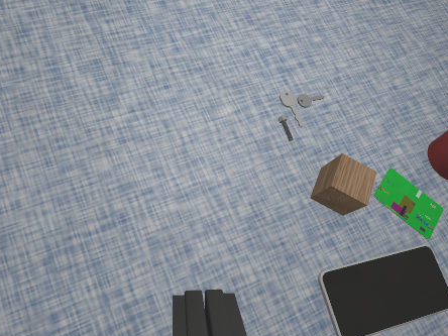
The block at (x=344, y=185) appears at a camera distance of 41 cm.
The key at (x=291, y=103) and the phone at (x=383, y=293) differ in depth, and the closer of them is the phone.
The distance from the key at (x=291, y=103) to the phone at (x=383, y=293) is 25 cm.
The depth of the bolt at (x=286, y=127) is 47 cm.
